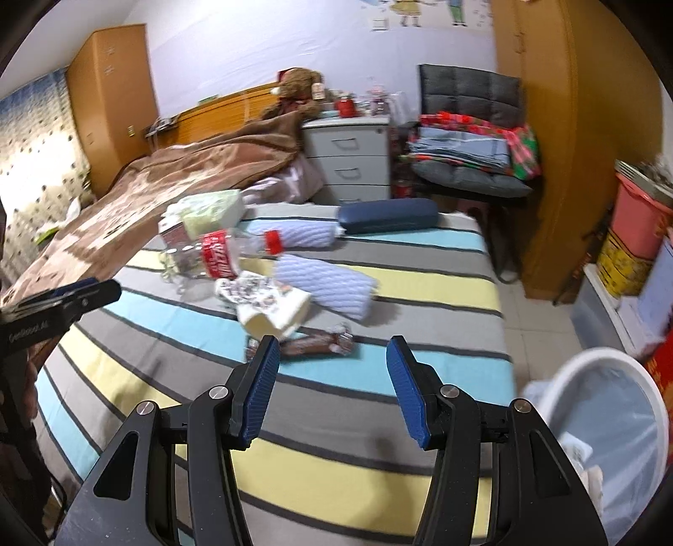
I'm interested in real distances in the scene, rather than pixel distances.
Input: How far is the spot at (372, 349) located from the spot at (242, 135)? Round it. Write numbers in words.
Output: One hundred twenty centimetres.
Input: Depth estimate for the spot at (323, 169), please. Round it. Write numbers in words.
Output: One hundred six centimetres.
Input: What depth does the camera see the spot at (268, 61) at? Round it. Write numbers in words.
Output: One hundred eleven centimetres.
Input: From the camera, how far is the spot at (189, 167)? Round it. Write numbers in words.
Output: One hundred four centimetres.
